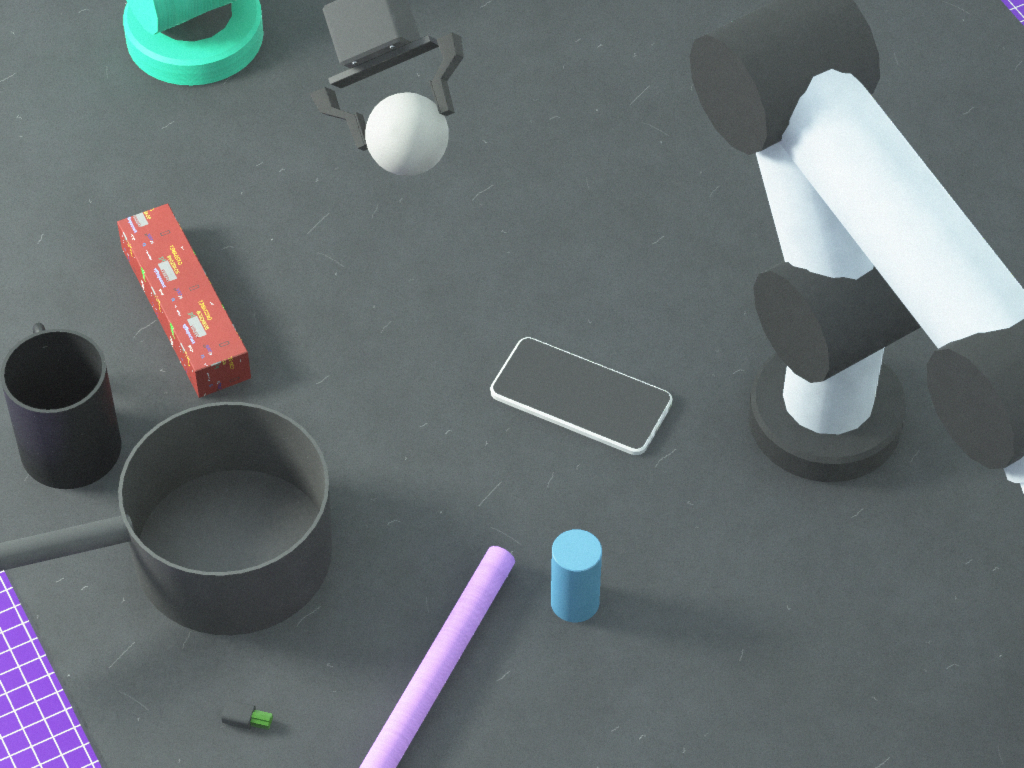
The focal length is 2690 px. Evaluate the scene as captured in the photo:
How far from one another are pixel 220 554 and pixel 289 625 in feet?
0.29

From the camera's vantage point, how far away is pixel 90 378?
2.29m

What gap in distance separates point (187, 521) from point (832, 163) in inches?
24.70

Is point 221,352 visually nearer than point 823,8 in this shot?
No

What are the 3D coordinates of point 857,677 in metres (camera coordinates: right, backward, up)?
(0.280, -2.176, -0.237)

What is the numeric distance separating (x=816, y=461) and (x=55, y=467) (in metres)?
0.64

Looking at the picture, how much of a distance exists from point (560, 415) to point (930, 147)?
471 millimetres

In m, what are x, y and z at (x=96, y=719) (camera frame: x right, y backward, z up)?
(-0.333, -2.152, -0.269)

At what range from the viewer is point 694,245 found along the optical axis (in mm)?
2445

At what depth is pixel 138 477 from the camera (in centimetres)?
221.5

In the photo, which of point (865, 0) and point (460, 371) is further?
point (865, 0)

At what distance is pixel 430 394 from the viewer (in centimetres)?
234.5

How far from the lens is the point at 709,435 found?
2319mm

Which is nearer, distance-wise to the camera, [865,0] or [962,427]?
[962,427]

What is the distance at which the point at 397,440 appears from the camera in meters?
2.32

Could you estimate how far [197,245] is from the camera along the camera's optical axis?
2445mm

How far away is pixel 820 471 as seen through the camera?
2.27 metres
